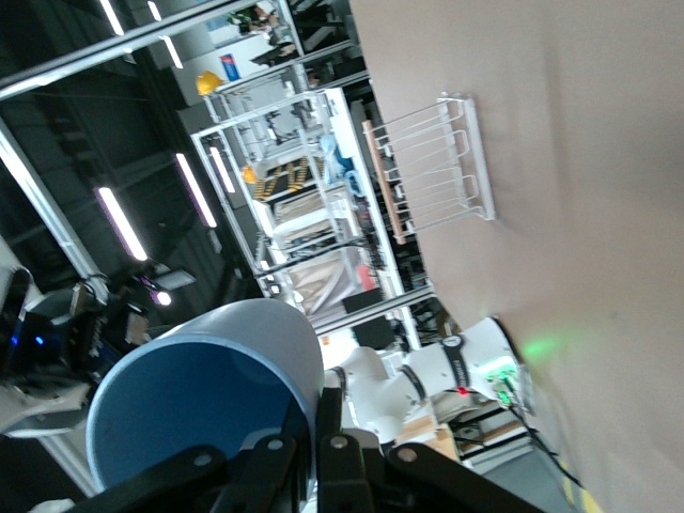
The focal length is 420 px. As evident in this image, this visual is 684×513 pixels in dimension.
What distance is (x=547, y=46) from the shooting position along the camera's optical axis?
0.471 metres

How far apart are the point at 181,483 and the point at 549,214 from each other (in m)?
0.613

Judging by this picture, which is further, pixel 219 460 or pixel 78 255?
pixel 78 255

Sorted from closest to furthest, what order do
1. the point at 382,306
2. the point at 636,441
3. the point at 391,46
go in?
the point at 636,441 → the point at 391,46 → the point at 382,306

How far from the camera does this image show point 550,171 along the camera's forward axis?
0.555 metres

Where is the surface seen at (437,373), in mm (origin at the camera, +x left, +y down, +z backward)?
(-213, 265, -949)

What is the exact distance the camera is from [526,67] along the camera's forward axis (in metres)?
0.528

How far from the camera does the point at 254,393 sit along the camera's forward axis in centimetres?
22.1

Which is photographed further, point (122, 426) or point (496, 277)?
point (496, 277)

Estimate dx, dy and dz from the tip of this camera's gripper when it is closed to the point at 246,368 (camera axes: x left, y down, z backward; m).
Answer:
(0.043, 0.000, -0.061)

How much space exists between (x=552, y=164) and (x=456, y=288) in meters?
0.760

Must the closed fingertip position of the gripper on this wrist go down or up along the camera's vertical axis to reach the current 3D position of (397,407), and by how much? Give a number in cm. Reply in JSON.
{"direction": "down", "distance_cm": 26.9}

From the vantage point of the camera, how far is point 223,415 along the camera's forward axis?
0.670ft

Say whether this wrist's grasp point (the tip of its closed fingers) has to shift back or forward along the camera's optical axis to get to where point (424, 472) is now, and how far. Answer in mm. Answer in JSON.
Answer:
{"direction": "back", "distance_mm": 63}

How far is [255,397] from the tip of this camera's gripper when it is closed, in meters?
0.069

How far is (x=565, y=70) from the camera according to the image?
17.99 inches

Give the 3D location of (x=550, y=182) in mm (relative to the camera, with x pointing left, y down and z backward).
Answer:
(-283, -104, -564)

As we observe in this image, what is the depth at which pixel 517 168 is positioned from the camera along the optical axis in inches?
25.44

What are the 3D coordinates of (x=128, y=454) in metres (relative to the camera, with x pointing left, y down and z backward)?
(0.082, 0.074, -0.155)

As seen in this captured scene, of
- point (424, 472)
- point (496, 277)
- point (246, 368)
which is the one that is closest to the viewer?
point (424, 472)

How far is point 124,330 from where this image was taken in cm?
38.8

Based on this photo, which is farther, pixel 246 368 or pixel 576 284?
pixel 576 284

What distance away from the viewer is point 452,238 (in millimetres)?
1141

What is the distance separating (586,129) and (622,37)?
0.345 feet

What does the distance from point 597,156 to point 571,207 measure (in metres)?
0.098

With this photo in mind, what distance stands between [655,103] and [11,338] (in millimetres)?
573

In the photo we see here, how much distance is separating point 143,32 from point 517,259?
127.2cm
